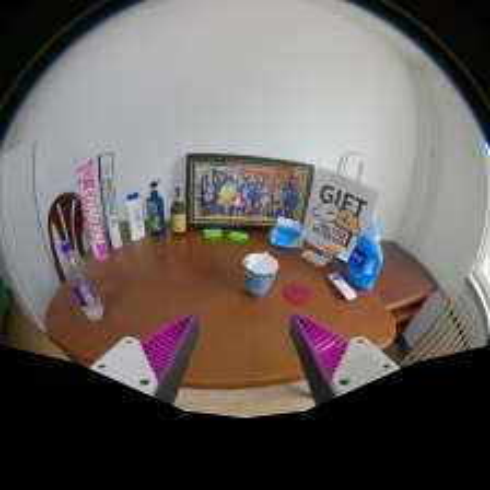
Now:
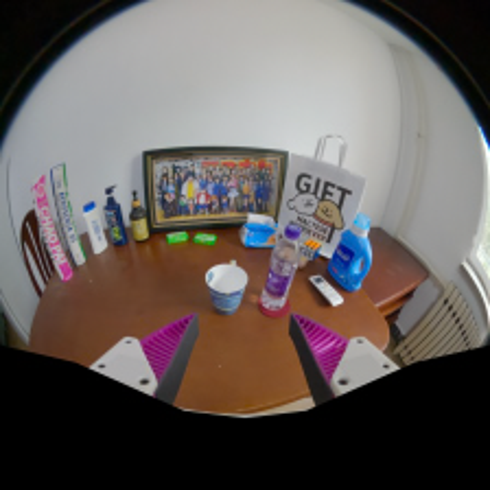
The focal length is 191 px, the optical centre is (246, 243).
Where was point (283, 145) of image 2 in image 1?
[310, 159]
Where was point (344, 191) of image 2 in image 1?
[361, 202]
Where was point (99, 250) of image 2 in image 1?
[137, 237]
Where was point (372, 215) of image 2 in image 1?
[388, 229]
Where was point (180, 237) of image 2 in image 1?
[216, 233]
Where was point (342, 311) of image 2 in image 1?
[354, 306]
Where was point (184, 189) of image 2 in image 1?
[222, 191]
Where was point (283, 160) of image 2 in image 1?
[310, 173]
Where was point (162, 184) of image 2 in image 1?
[203, 185]
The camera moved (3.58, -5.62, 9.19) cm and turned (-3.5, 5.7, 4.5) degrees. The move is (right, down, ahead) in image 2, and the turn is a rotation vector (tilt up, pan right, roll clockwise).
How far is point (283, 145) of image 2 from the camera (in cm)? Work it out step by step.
In image 1: (310, 159)
Lens distortion: too large to triangulate
Estimated depth ≈ 78.3 cm
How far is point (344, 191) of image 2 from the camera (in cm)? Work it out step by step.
In image 1: (361, 202)
Lens distortion: too large to triangulate
Estimated depth ≈ 55.9 cm
